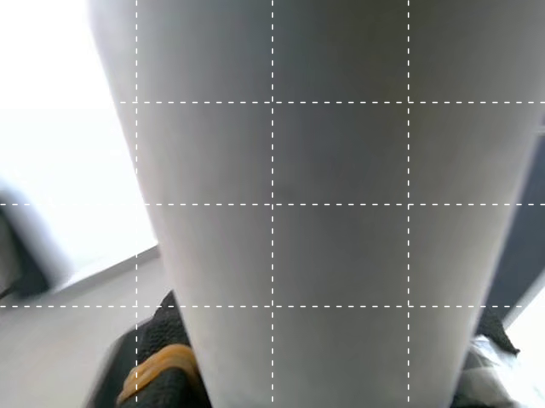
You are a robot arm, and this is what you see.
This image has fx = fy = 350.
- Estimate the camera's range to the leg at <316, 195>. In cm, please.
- 4.1 centimeters.
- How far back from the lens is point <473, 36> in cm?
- 3.6 centimeters.
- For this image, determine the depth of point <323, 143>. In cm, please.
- 3.9 centimeters.
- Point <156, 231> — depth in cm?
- 5.7 centimeters.
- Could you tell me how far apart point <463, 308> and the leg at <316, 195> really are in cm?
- 3.5 centimeters.
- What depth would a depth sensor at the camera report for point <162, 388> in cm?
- 6.3 centimeters.
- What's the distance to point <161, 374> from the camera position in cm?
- 6.5 centimeters.
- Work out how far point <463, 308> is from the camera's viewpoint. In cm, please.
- 5.5 centimeters.
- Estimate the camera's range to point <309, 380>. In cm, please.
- 5.6 centimeters.
